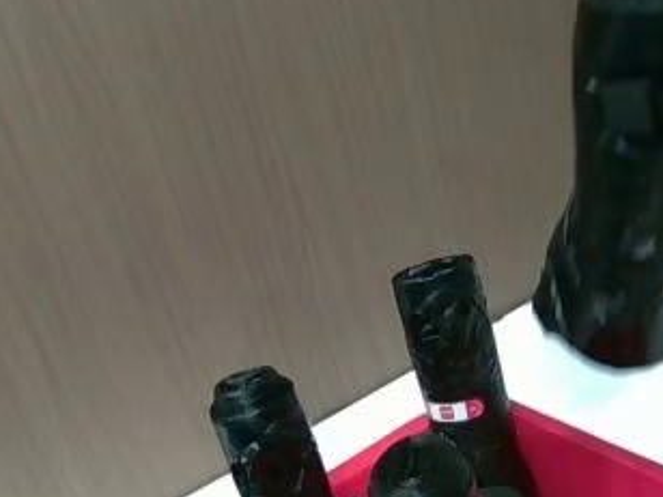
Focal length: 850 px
Q: What's the distance to the spot at pixel <59, 143> from the camera position? (Unit: millimetres)
A: approx. 518 mm
Q: Which has the larger distance to the camera, the lifted bottle at <627, 173> or the spot at pixel <85, 35>?
A: the spot at pixel <85, 35>
Q: How much extra distance from the camera does the spot at pixel <457, 218> have compared with the spot at pixel <138, 384>? (Unit: millimetres)
A: approx. 114 mm
Q: Depth estimate for the spot at pixel <631, 186>, please. (Unit: millimetres)
A: approx. 320 mm
Q: How far does the camera sit from the spot at pixel <593, 429>? (Unit: millimetres)
A: approx. 563 mm
Q: Please determine how far apart the lifted bottle at <627, 173> and the spot at pixel <593, 429> are. (Unit: millimetres)
A: approx. 291 mm
